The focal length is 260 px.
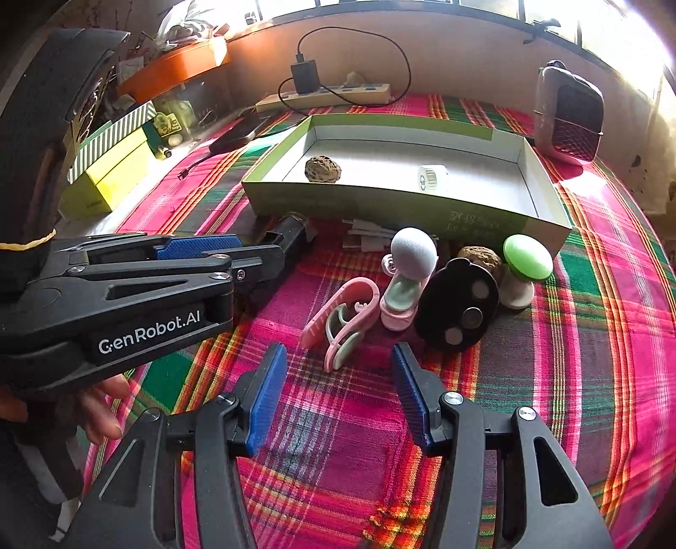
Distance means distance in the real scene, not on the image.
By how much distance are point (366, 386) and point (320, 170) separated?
0.531ft

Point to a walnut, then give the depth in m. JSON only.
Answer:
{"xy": [322, 169], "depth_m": 0.194}

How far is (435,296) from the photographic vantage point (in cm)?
11.8

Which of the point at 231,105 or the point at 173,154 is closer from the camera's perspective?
the point at 173,154

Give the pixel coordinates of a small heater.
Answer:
[568,120]

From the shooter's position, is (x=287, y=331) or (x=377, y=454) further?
(x=287, y=331)

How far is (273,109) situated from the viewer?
0.402 metres

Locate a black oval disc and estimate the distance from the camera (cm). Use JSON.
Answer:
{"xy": [459, 311], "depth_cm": 11.6}

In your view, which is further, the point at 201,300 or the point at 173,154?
the point at 173,154

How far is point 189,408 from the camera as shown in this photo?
0.398ft

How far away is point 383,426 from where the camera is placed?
0.350ft

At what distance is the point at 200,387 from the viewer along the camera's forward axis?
12.8 centimetres

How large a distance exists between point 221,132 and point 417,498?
57.5cm

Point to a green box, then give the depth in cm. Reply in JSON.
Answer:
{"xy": [380, 203], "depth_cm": 15.8}

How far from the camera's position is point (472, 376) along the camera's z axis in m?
0.113

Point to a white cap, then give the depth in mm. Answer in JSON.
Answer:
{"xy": [432, 176], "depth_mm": 169}

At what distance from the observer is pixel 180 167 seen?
13.02 inches

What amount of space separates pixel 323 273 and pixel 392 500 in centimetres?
13.4

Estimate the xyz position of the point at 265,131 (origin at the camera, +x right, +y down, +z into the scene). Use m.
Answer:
(-0.109, -0.234, 0.343)

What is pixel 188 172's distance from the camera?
0.961ft

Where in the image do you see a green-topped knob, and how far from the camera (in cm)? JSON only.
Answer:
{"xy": [526, 266], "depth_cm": 10.9}

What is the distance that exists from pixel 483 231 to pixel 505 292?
0.140ft

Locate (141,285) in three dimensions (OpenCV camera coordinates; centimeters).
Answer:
(-5.6, 0.1, 6.0)
